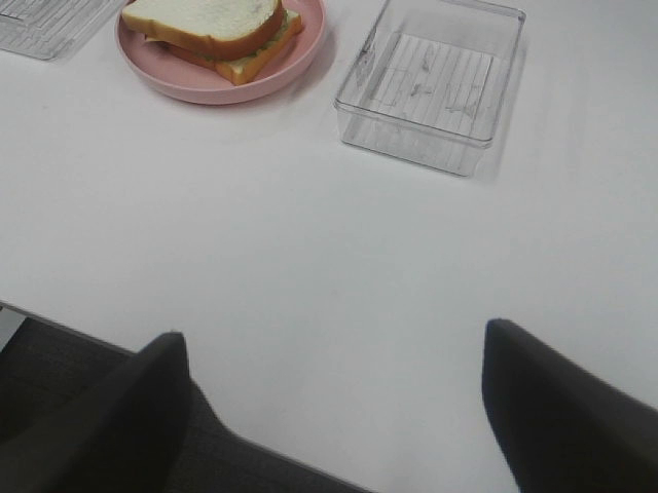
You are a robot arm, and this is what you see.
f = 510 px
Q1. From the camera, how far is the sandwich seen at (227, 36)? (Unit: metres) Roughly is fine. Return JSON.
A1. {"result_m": 0.46}

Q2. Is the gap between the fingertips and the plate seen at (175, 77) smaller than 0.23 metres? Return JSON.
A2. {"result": false}

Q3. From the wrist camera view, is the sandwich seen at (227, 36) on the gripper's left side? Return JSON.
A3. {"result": true}

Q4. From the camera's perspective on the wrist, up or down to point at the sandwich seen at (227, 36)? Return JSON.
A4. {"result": "up"}

